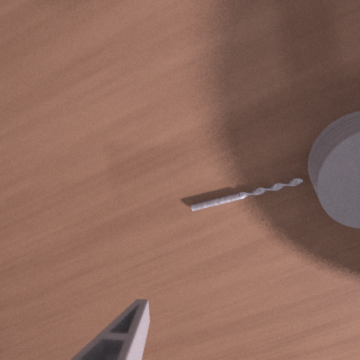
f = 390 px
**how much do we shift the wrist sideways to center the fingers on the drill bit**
left: 0.016m

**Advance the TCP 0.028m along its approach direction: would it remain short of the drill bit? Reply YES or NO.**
YES

